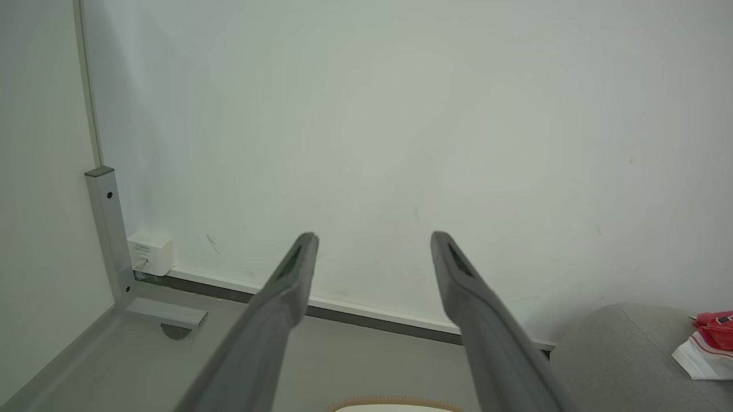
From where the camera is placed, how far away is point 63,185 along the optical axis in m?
0.414

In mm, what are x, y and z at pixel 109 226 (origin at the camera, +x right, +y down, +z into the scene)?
(-483, 13, 502)

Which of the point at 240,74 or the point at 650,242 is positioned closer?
the point at 240,74

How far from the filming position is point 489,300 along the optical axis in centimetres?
7.2

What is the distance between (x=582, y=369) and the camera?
1.901 ft

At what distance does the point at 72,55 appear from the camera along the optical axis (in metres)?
0.379

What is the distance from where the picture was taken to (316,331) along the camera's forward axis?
0.749 metres

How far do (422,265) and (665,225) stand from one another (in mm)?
583

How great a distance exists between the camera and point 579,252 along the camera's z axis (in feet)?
2.191

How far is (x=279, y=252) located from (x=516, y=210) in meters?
0.573

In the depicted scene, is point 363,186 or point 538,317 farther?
point 538,317

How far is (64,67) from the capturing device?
1.219ft

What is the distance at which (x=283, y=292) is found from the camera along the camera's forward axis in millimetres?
79

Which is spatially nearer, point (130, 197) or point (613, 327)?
point (613, 327)

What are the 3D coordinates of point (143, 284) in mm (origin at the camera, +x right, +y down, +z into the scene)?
(-614, 180, 742)

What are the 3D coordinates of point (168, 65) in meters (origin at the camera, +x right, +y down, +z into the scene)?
(-0.386, -0.300, 0.522)

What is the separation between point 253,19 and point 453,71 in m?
0.374

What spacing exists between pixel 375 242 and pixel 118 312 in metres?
0.593

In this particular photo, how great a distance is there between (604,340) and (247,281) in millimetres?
840

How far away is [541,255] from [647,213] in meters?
0.249

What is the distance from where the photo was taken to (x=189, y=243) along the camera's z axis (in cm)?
69.9
